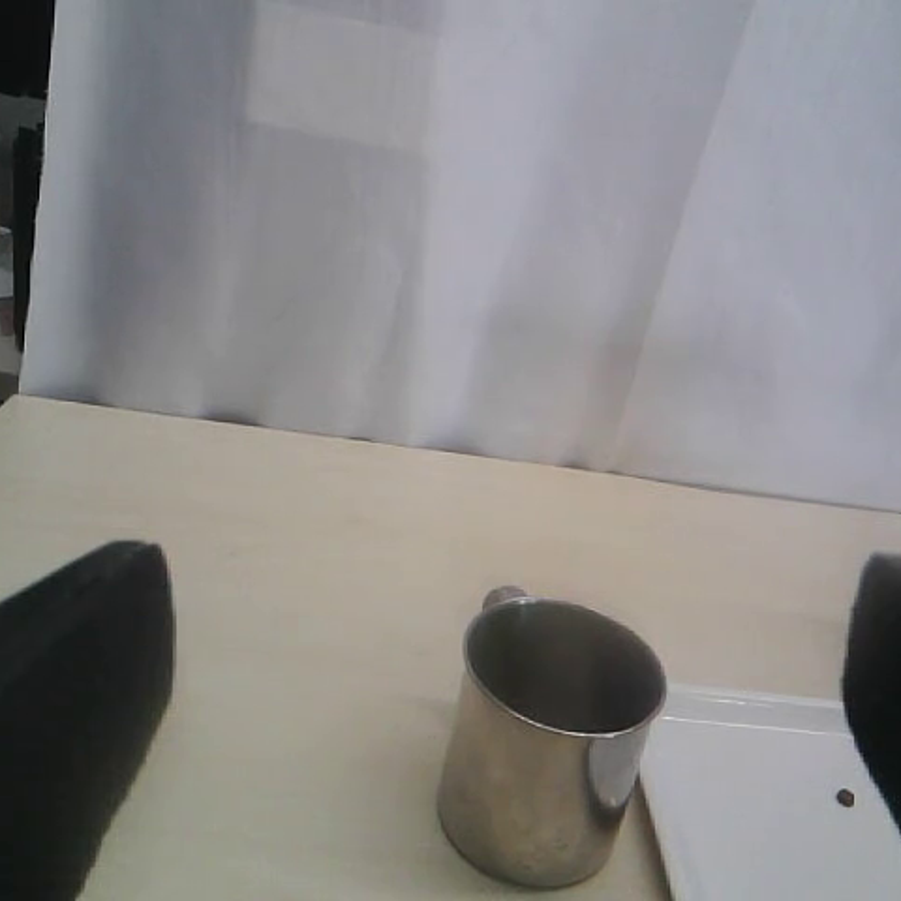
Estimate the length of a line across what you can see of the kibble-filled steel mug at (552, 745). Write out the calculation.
Physical span ≈ 7.3 cm
Opposite edges: (457, 714), (637, 774)
Span in the image = √((637 − 457)² + (774 − 714)²) = 190 px
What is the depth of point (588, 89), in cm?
61.0
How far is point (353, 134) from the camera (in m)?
0.605
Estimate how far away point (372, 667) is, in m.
0.462
